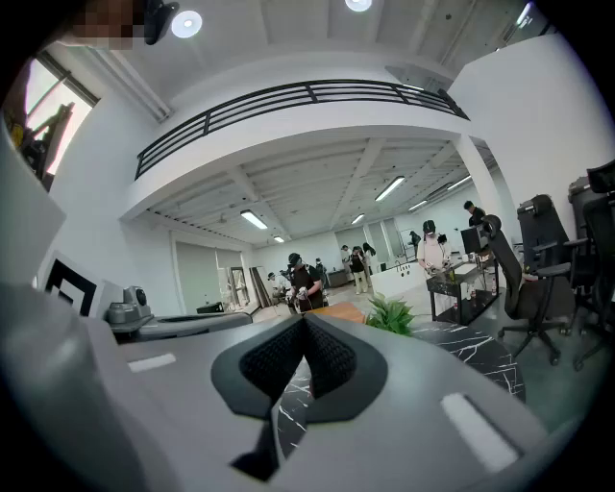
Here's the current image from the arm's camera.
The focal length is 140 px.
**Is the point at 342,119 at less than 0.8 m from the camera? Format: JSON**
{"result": false}

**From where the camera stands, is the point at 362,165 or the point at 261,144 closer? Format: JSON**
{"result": "point at 261,144"}

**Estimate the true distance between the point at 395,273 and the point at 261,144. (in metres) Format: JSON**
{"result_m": 4.13}

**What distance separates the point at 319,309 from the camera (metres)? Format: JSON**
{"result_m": 2.05}

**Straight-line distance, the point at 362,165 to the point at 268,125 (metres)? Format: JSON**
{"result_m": 1.69}

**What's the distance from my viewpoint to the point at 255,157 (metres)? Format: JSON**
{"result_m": 1.33}

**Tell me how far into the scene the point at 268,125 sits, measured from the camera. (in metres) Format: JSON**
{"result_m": 1.20}

